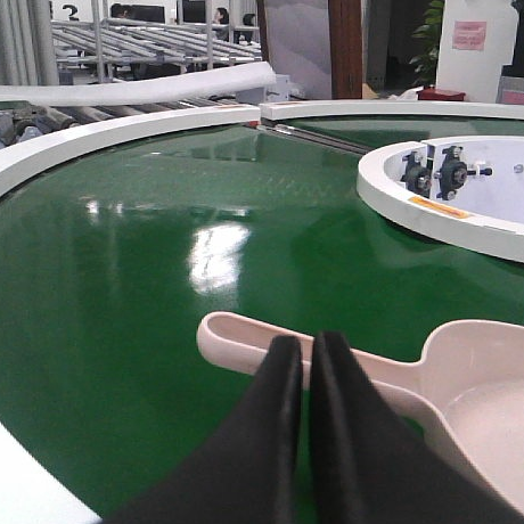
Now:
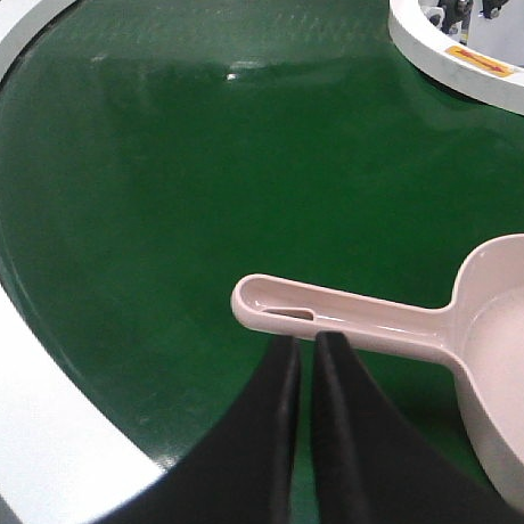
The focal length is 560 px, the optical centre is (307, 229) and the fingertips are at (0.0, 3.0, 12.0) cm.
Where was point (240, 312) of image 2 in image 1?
[205, 339]
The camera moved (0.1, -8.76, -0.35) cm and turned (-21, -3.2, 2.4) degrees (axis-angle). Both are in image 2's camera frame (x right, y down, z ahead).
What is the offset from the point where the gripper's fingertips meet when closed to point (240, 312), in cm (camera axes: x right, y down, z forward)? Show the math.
Match in image 1: (205, 339)
Lens distortion: small
Corrected for the turn = (205, 339) rotated by (21, 3.2, -2.4) degrees = (238, 135)
Disparity in y = 135 − 312 = -177 px
Pixels from centre = 135 − 229 = -94 px
Depth = (focal length × move down − pixels from centre × move ahead) / disparity = (560 × (-8.76) − (-94) × (-0.35)) / (-177) = (-4905.6 − 32.9) / (-177) = -4938.5 / (-177) = 27.9 cm
Right of the camera = (x − centre x) × depth / focal length = (240 − 307) × 27.9 / 560 = -3.3 cm
Down from the camera = (y − centre y) × depth / focal length = (312 − 229) × 27.9 / 560 = 4.1 cm
From the fingertips = (right, down, depth) − fingertips = (-3.3, 4.1, 27.9) − (0.0, 3.0, 12.0) = (-3.3, 1.1, 15.9) cm
If I closed now, would that point be between the fingertips? no
